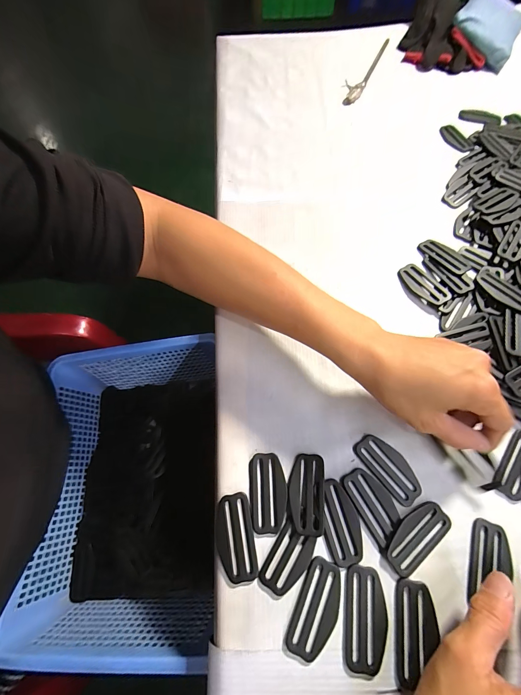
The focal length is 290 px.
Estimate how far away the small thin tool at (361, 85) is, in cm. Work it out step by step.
Edges: (386, 39), (350, 105)
Physical size across the line of sight ≈ 12.7 cm
Size in the image = sqrt((386 - 350)^2 + (105 - 39)^2) = 75 px
Distance from the camera = focal length * physical size / size in the image = 290 * 12.7 / 75 = 49.1 cm
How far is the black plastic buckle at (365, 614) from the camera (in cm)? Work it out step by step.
Edges: (367, 567), (363, 677)
Physical size across the line of sight ≈ 7.9 cm
Size in the image = sqrt((367 - 363)^2 + (677 - 567)^2) = 110 px
Distance from the camera = focal length * physical size / size in the image = 290 * 7.9 / 110 = 20.8 cm
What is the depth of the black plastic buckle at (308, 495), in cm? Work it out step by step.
Edges: (306, 454), (305, 536)
Physical size across the line of sight ≈ 6.7 cm
Size in the image = sqrt((306 - 305)^2 + (536 - 454)^2) = 82 px
Distance from the camera = focal length * physical size / size in the image = 290 * 6.7 / 82 = 23.7 cm
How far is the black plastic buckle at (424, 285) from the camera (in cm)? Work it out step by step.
Edges: (401, 268), (444, 304)
Physical size across the line of sight ≈ 6.0 cm
Size in the image = sqrt((444 - 401)^2 + (304 - 268)^2) = 56 px
Distance from the camera = focal length * physical size / size in the image = 290 * 6.0 / 56 = 31.1 cm
